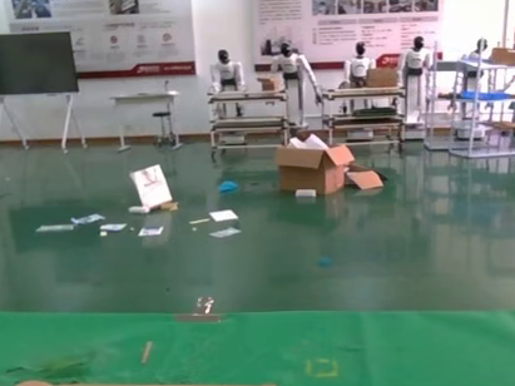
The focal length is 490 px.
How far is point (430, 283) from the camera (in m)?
2.864
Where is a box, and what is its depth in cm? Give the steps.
Pixel: (305, 167)
Opposite edges: (276, 162), (343, 170)
Apparent size = √((343 - 276)² + (170 - 162)²) = 67 px
True size ≈ 60.2 cm
Distance from the camera = focal length × true size / apparent size = 490 × 60.2 / 67 = 440.3 cm
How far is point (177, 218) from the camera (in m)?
3.971
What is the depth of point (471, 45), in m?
6.330
